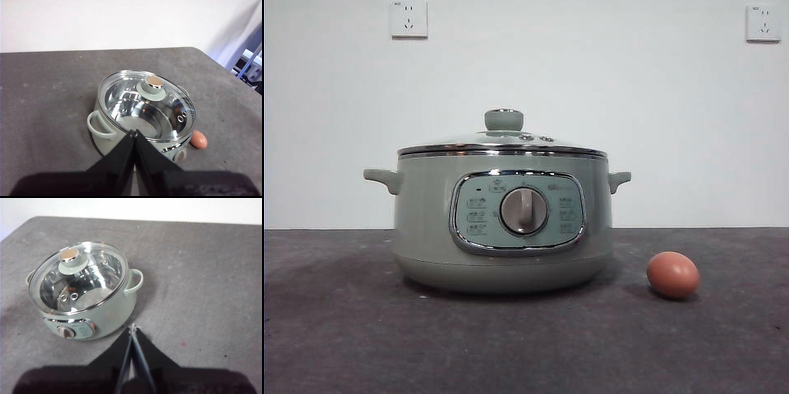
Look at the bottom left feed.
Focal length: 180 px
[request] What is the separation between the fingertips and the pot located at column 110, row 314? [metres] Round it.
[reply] 0.28
